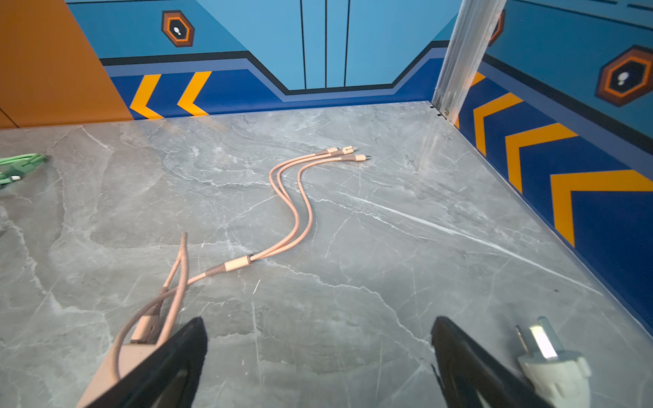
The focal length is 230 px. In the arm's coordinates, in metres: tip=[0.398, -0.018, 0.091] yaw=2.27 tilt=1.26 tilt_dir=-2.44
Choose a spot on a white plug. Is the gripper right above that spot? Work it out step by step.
White plug: at (551, 363)
Going straight down, the gripper lands at: (322, 374)
Error right in the picture ~ 0.133 m
Error up in the picture ~ 0.000 m
Picture right, in the arm's axes = (cos(yaw), sin(yaw)) = (cos(2.27), sin(2.27)) = (-0.644, 0.765)
Picture up, in the arm's axes = (-sin(yaw), cos(yaw)) = (-0.765, -0.644)
Move = error right * picture right + error up * picture up = 0.133 * (-0.644, 0.765) + 0.000 * (-0.765, -0.644) = (-0.086, 0.102) m
New position = tip + move = (0.398, -0.018) + (-0.086, 0.102) = (0.312, 0.084) m
Distance to move = sqrt((-0.086)**2 + 0.102**2) = 0.133 m
Lined up (within 0.02 m)? 0.133 >= 0.02, so no
